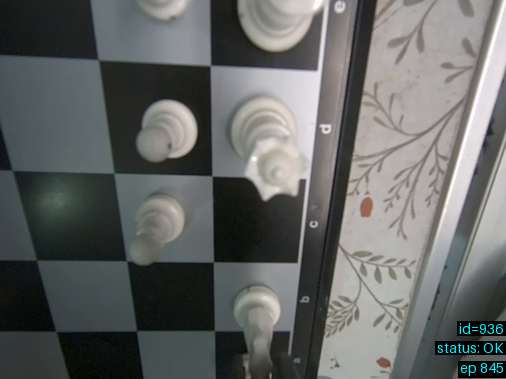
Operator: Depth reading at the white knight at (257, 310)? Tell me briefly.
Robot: The white knight at (257, 310) sits about 107mm away.
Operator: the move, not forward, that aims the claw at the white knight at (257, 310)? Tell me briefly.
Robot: 0mm right and 7mm up.
